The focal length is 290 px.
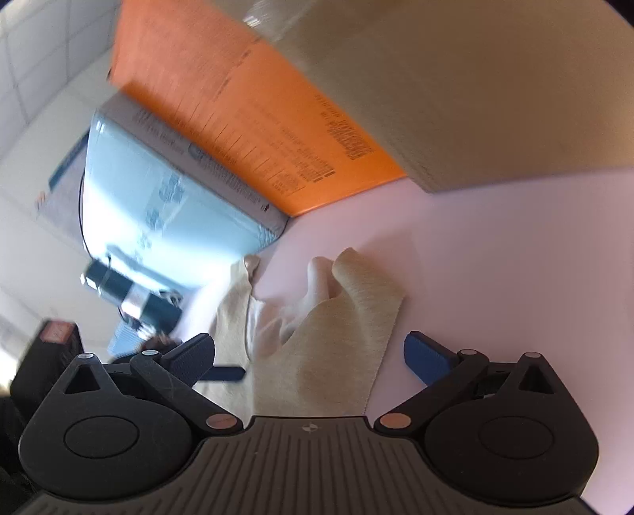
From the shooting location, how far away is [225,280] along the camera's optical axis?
1.529 ft

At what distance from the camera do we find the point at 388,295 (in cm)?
17.5

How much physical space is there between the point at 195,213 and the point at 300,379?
0.283 m

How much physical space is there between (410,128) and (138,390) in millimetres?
186

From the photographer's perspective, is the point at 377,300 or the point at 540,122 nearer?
the point at 540,122

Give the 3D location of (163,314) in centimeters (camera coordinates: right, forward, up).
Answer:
(-28.9, 53.6, -10.2)

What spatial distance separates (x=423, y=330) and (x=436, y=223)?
0.074m

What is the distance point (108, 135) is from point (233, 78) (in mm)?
187

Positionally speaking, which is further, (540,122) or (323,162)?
(323,162)

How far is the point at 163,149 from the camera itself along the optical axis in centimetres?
28.9

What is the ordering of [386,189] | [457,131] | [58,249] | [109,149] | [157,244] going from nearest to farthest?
1. [457,131]
2. [386,189]
3. [109,149]
4. [157,244]
5. [58,249]

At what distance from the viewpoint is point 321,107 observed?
0.718 feet

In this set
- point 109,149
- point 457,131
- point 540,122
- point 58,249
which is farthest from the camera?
point 58,249

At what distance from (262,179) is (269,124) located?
76 millimetres

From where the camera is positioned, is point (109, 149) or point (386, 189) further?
point (109, 149)

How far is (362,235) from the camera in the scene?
0.240 meters

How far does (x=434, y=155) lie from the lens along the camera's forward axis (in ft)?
0.550

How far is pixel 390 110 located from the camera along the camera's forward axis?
15.3cm

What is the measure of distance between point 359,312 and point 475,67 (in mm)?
157

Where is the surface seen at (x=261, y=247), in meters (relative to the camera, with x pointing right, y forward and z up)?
(-0.065, 0.409, 0.022)

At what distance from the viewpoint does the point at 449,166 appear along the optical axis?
0.169 meters

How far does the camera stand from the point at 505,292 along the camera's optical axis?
0.121m

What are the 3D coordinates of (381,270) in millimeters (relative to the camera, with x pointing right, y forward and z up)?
(51, 202, -5)
